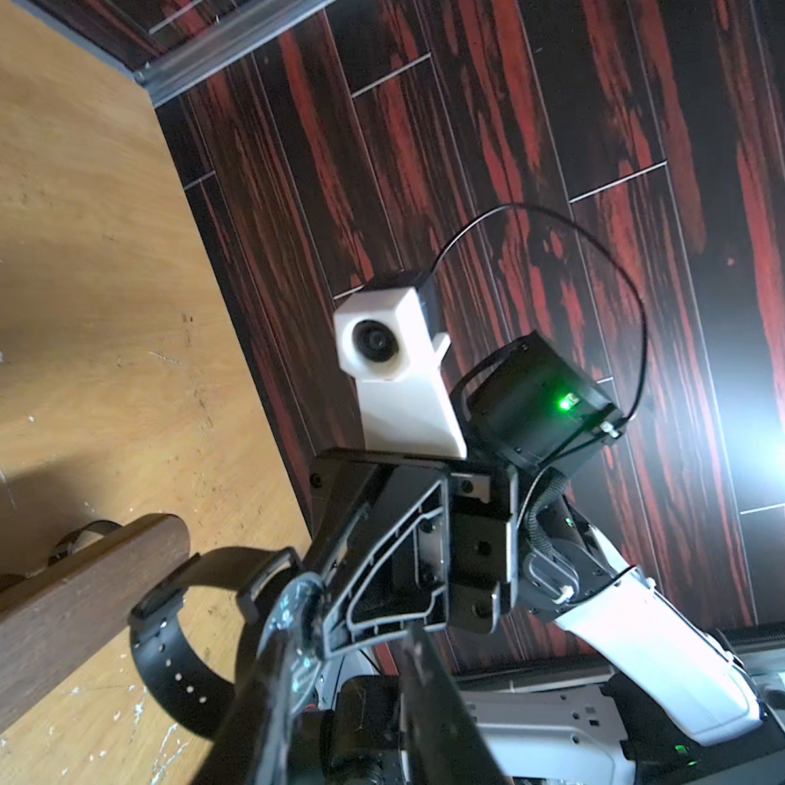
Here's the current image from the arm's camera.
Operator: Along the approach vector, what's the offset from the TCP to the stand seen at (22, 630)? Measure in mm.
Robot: 72 mm
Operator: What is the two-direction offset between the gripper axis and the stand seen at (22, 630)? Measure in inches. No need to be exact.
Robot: 6 in left / 4 in down
